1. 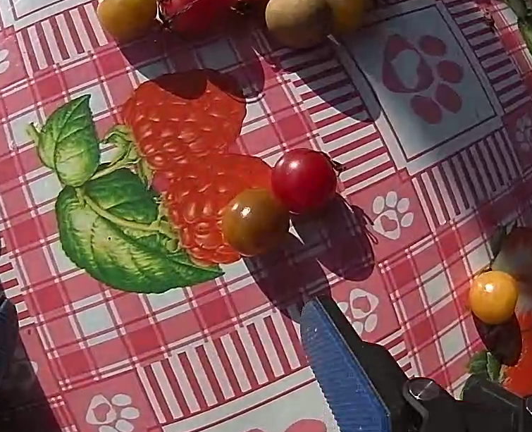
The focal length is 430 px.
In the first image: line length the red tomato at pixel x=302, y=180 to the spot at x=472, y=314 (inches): 4
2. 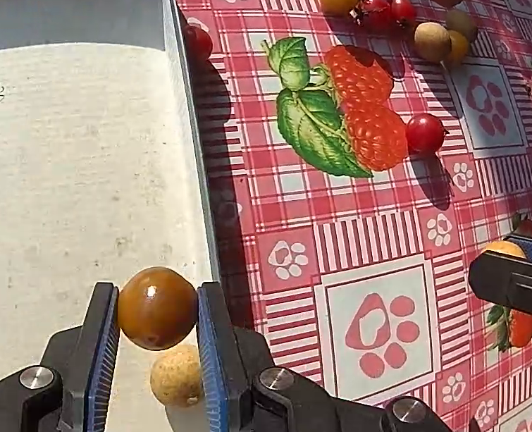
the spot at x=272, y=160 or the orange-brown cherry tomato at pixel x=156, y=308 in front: orange-brown cherry tomato at pixel x=156, y=308
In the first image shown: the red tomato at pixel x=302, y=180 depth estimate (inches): 6
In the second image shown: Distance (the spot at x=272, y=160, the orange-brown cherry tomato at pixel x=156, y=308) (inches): 5
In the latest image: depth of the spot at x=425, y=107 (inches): 10
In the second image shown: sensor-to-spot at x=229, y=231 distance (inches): 8
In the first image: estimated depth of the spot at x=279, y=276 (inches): 6
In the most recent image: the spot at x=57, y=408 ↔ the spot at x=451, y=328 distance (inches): 9
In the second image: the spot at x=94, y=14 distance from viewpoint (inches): 7
